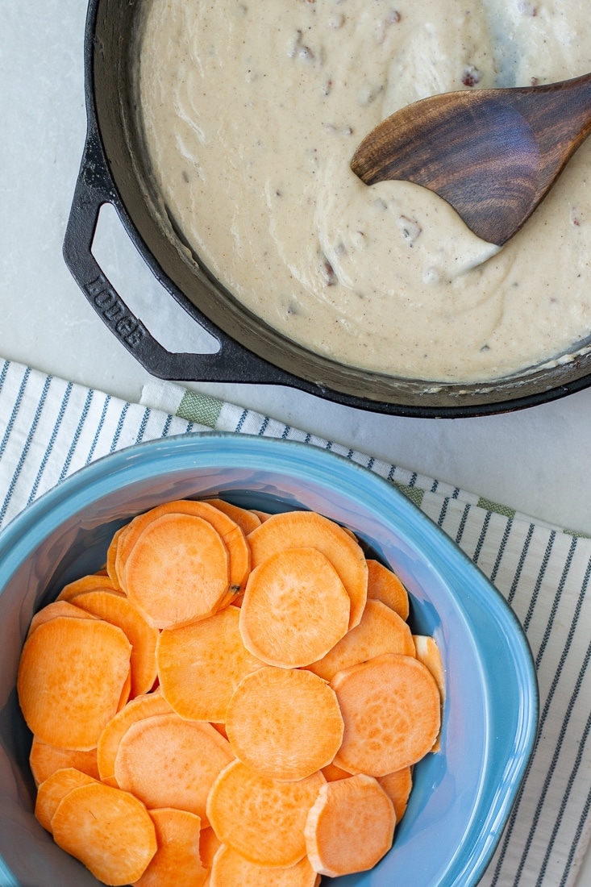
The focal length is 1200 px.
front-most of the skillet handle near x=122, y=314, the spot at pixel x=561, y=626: the skillet handle near x=122, y=314
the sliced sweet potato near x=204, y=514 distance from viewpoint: 56.7 cm
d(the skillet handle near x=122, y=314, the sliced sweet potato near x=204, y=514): 10.4 cm
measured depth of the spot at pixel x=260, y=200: 58.6 cm
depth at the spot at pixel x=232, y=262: 59.6 cm
